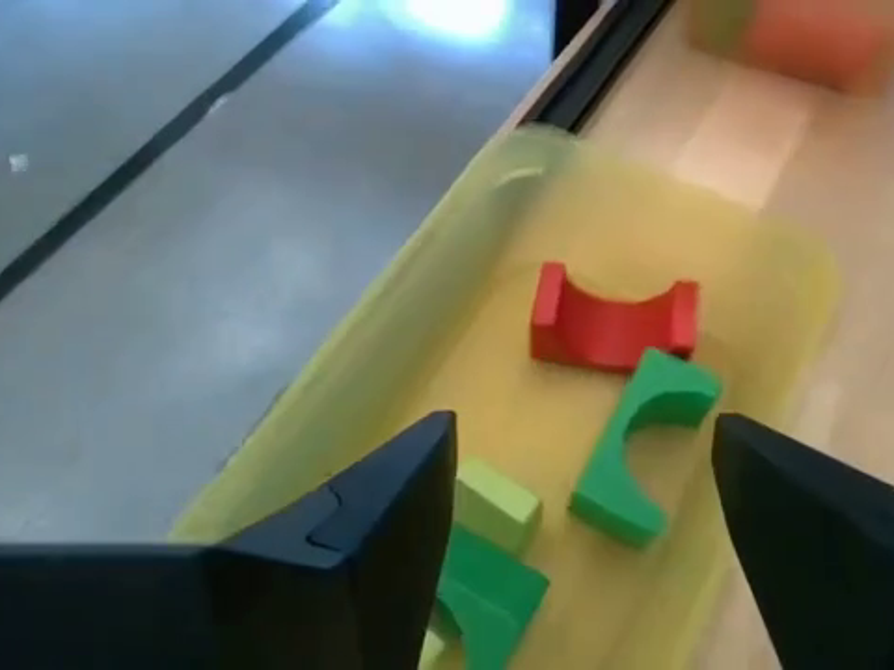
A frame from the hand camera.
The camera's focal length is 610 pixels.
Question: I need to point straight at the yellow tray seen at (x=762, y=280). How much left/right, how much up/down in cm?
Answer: right by 7.6 cm, then up by 0.4 cm

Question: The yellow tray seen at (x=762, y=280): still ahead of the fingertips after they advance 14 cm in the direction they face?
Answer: no

